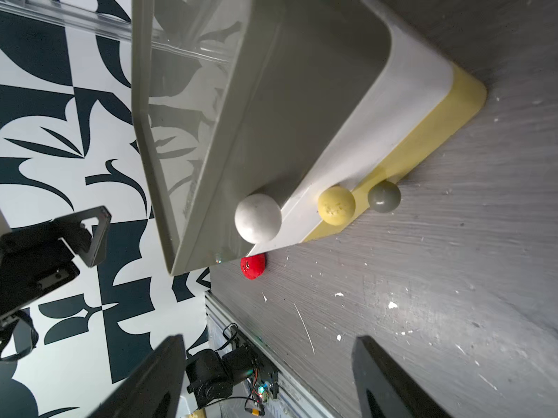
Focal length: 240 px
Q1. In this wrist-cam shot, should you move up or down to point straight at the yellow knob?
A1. up

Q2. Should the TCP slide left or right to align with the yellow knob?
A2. right

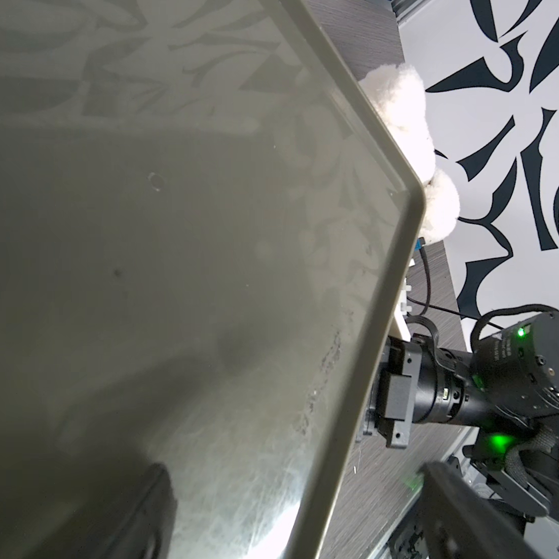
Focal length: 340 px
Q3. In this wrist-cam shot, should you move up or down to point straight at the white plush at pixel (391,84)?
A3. up

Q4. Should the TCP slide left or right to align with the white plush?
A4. right

